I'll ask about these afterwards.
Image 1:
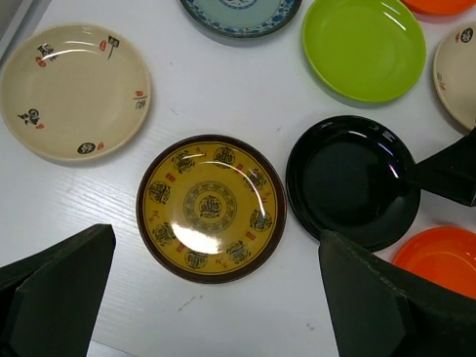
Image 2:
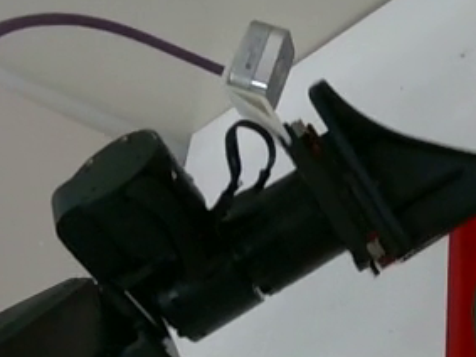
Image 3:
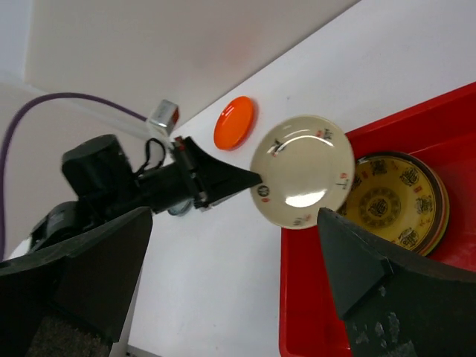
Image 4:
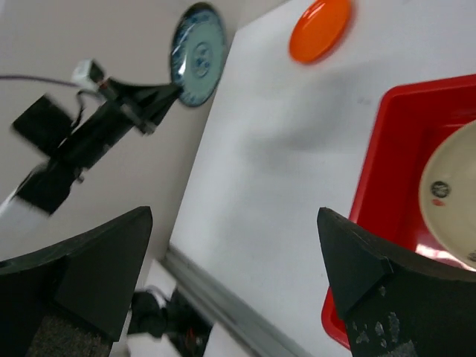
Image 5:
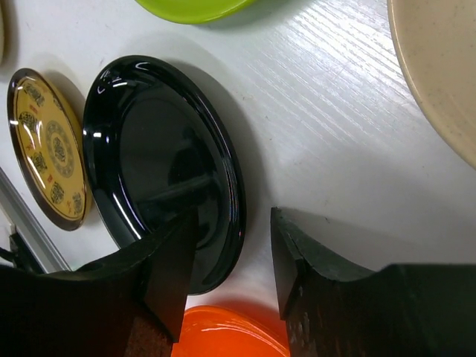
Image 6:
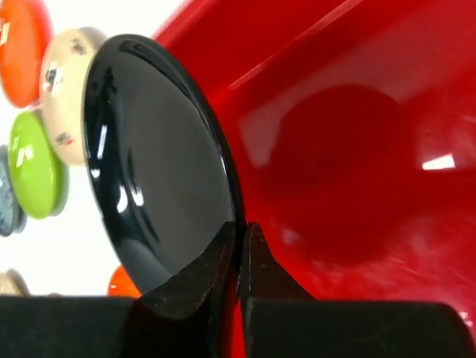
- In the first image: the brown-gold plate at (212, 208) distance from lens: 40 centimeters
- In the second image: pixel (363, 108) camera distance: 74 centimeters
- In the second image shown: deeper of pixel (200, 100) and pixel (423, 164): pixel (200, 100)
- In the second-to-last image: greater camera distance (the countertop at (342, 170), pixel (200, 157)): pixel (200, 157)
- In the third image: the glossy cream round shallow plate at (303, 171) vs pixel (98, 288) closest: pixel (98, 288)
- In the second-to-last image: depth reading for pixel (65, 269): 38 centimeters
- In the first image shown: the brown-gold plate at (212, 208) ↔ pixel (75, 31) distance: 24 centimeters
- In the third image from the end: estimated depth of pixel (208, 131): 88 centimeters
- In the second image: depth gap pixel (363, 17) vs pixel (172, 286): 49 centimeters
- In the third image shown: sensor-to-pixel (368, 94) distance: 48 centimeters
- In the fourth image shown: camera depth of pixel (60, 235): 77 centimeters
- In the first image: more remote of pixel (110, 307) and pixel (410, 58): pixel (410, 58)
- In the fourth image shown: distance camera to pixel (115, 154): 82 centimeters
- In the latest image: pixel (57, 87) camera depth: 48 centimeters
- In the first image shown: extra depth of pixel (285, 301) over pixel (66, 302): 28 centimeters
